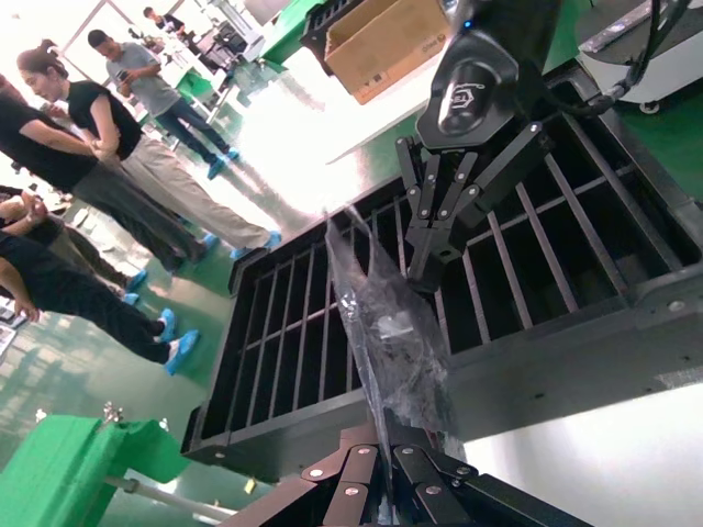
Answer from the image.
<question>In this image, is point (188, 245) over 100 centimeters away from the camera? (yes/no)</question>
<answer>Yes</answer>
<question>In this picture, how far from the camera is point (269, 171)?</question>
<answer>347.8 centimeters</answer>
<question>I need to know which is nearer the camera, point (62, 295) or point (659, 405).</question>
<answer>Point (659, 405)</answer>
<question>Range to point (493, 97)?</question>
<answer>26.9 centimeters</answer>
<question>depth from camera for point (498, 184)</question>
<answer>26.5 centimeters</answer>
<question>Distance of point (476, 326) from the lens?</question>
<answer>48.6 centimeters</answer>
